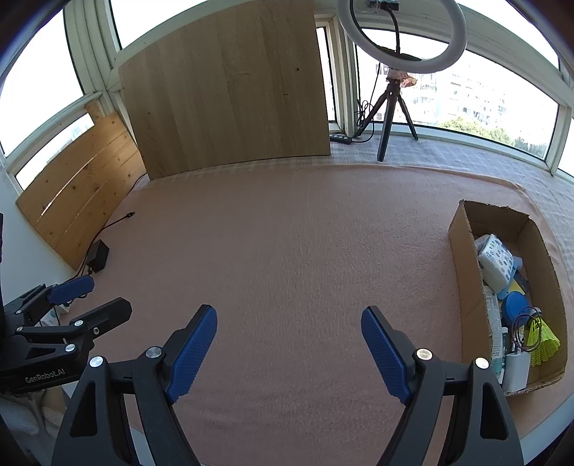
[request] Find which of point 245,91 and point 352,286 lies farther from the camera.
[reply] Point 245,91, by depth.
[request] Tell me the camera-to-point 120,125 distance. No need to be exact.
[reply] Somewhere near 49 cm.
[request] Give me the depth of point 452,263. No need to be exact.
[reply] 25 cm, roughly.
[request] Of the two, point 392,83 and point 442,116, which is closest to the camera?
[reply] Point 392,83 is the nearer one.
